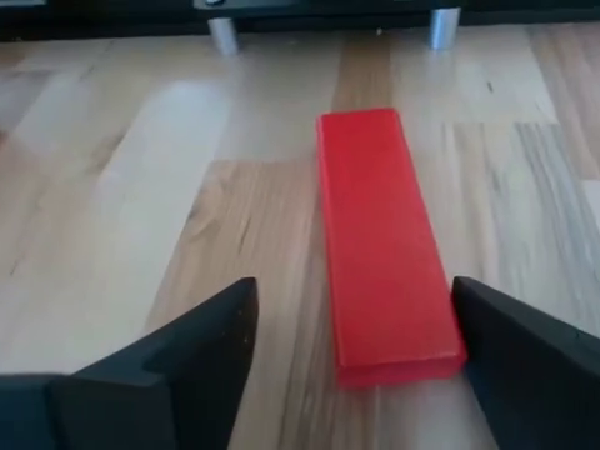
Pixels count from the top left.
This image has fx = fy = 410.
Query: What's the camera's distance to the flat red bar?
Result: ~105mm
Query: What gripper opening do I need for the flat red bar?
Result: ~29mm
